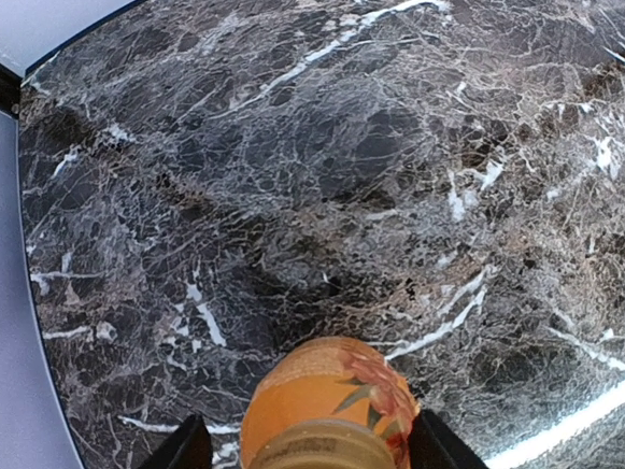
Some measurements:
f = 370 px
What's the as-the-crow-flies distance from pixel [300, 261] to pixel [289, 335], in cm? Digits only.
3.9
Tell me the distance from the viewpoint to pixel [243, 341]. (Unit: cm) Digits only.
18.9
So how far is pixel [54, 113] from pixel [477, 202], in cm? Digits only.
30.4
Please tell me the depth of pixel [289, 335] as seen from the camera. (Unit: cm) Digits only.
18.7
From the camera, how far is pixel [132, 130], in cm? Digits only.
21.6
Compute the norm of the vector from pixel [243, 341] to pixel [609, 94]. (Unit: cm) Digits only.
29.1
